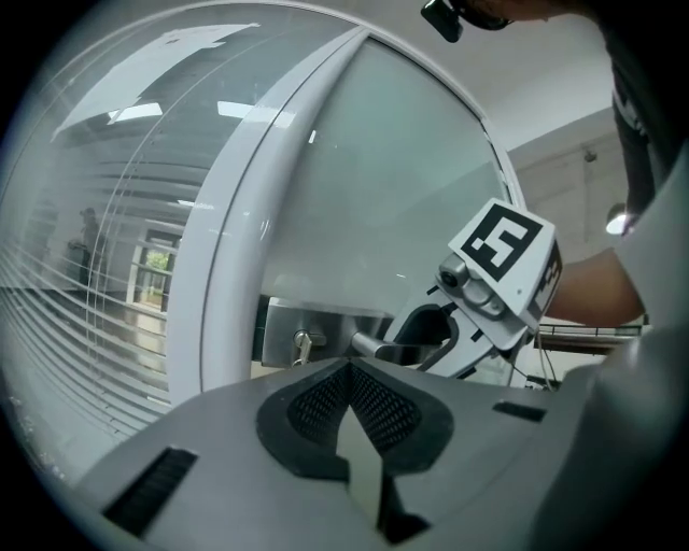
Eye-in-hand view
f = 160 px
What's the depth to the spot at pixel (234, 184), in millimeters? 110 mm.
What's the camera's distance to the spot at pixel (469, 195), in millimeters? 366 mm.
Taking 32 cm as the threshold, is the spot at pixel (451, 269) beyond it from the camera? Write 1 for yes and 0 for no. 0
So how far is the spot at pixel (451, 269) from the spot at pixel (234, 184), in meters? 0.203 m.
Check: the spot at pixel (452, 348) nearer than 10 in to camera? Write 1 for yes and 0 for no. 1
